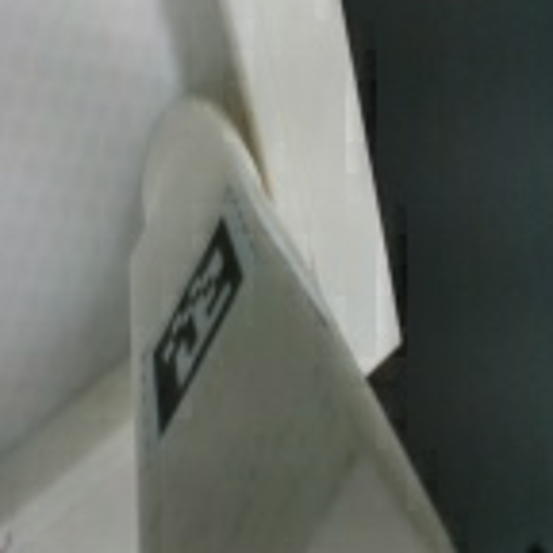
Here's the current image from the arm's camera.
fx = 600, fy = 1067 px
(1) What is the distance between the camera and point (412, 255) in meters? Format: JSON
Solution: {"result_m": 0.213}
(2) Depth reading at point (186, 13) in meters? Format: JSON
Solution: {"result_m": 0.177}
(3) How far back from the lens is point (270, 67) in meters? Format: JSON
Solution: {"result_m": 0.160}
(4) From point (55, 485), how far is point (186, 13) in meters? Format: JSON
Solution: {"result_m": 0.086}
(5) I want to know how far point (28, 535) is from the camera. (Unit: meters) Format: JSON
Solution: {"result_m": 0.168}
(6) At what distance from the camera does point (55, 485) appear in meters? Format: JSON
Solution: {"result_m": 0.169}
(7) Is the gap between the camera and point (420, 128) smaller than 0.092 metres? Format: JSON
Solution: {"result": false}
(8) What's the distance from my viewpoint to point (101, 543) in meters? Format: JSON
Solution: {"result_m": 0.173}
